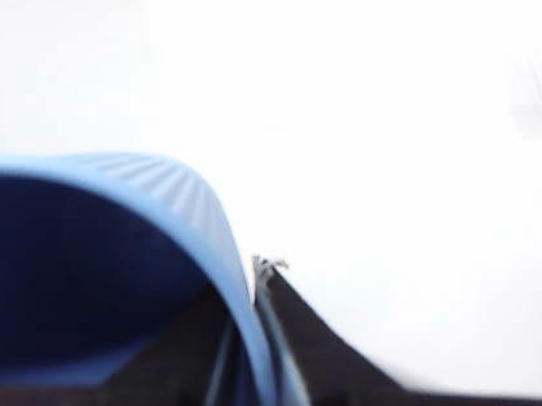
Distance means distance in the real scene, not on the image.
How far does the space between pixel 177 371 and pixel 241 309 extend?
0.019 metres

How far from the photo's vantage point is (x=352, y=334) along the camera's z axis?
101.9 centimetres

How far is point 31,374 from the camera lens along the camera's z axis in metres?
0.157

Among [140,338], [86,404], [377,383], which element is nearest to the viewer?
[86,404]

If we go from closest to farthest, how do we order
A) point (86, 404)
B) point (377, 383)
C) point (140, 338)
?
point (86, 404) < point (377, 383) < point (140, 338)

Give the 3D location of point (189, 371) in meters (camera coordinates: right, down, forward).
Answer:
(-0.012, 0.024, 0.085)

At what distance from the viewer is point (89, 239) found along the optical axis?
0.189 meters

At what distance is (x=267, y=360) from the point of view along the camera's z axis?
3.98 inches

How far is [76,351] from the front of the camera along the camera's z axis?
17.4 cm

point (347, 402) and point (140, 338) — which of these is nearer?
point (347, 402)

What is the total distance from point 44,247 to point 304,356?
0.362ft

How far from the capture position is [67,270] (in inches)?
7.26

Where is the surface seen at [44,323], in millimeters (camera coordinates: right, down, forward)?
(-65, 35, 170)

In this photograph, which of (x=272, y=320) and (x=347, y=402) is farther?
(x=272, y=320)

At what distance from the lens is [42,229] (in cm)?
17.1

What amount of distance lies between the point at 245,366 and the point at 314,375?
0.127 ft

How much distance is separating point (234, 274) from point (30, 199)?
3.25 inches

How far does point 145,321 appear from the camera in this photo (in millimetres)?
197

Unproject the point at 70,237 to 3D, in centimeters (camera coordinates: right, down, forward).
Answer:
(-6.3, 1.1, 18.4)

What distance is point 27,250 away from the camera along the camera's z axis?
0.166 metres

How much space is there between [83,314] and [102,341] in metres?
0.011

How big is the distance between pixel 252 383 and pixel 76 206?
0.098 m
